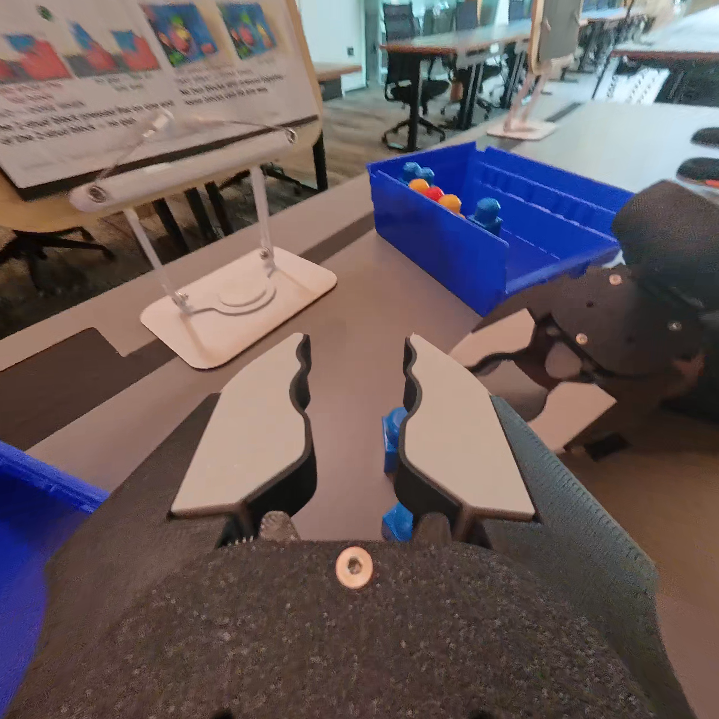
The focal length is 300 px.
Comparing how far the spot at (401, 171) and the spot at (391, 142) are from the camera, the farther is the spot at (391, 142).
The spot at (68, 305) is at a depth of 156.1 cm.
Between the spot at (474, 678) and the spot at (184, 222), the one that comes first in depth is the spot at (474, 678).
The spot at (606, 606) sits 4.9 cm from the camera.
